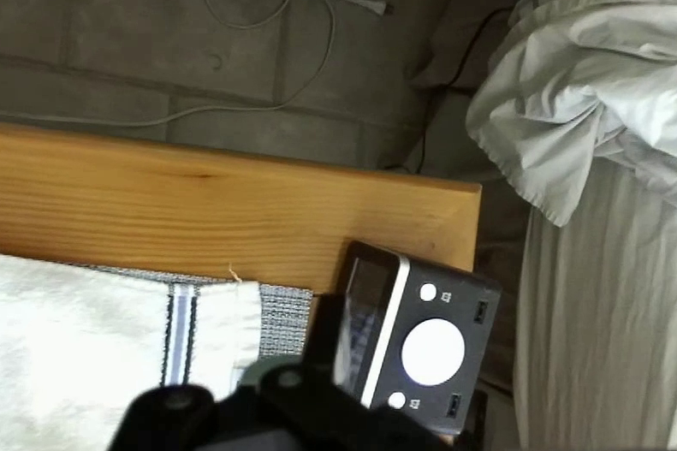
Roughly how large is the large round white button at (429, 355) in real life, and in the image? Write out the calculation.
Actual size ≈ 3.9 cm
Endpoints: (409, 376), (457, 328)
Size in pixels = sqrt((457 - 409)^2 + (376 - 328)^2) = 68 px
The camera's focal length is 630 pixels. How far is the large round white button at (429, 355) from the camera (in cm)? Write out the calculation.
Distance = focal length * actual size / size in pixels = 630 * 3.9 / 68 = 36.1 cm
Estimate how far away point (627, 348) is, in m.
0.639
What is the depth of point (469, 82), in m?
0.963
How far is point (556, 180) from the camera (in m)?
0.664
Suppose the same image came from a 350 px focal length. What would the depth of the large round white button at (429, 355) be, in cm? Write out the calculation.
Distance = focal length * actual size / size in pixels = 350 * 3.9 / 68 = 20.1 cm
